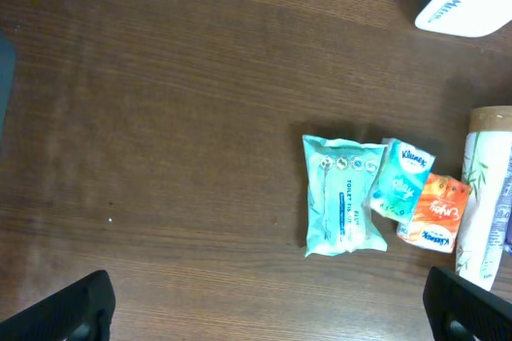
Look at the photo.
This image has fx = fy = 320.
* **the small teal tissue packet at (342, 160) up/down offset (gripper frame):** down: 4.9 cm
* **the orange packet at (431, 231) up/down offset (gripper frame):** down: 12.3 cm
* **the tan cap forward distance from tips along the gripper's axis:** 23.0 cm
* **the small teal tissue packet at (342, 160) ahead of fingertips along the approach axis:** 21.0 cm
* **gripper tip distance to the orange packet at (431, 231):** 28.5 cm
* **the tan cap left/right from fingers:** right: 22.9 cm
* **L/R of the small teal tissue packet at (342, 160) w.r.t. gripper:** right
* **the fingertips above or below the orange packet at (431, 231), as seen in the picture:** below
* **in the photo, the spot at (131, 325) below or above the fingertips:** below
